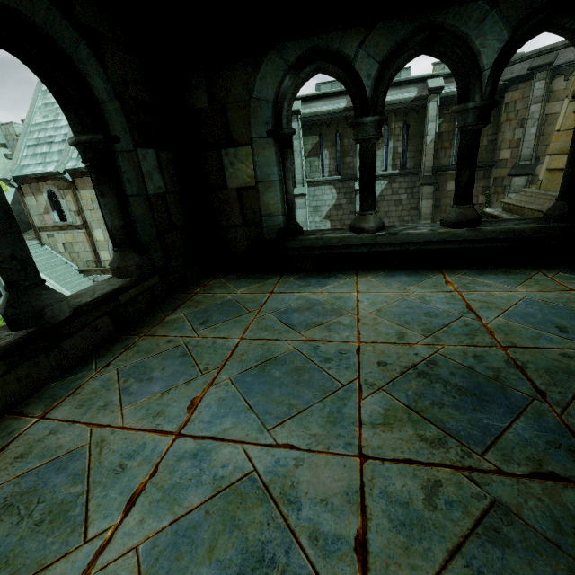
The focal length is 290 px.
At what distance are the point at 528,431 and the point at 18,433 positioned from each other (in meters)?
2.48

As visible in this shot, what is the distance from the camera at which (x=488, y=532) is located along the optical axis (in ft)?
3.03

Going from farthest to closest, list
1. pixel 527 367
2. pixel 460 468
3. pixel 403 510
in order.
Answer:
pixel 527 367 > pixel 460 468 > pixel 403 510

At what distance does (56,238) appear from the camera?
59.1 ft

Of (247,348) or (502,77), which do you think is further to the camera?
(502,77)

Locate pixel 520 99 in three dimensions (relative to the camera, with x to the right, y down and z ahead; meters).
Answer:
(11.25, -9.08, 13.87)

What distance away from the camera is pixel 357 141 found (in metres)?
3.00

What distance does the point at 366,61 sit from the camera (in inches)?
103

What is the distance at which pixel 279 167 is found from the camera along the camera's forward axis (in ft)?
10.3

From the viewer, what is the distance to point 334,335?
6.88 feet

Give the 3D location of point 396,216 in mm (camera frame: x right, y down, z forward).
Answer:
(6645, -4348, 17500)

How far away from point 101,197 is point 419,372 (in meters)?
2.79

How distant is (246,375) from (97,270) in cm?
2007

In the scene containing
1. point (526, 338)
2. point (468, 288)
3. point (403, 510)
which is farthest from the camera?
point (468, 288)

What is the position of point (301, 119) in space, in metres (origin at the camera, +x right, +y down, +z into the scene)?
(0.81, -9.76, 16.66)

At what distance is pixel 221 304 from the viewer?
283cm

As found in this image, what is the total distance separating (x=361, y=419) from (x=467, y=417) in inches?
19.0

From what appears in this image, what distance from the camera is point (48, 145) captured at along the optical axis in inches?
659

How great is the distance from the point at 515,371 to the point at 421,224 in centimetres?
219

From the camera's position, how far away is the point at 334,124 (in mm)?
16578

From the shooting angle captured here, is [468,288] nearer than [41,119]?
Yes

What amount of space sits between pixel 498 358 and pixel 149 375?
2150mm

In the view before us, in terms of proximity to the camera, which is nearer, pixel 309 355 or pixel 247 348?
pixel 309 355
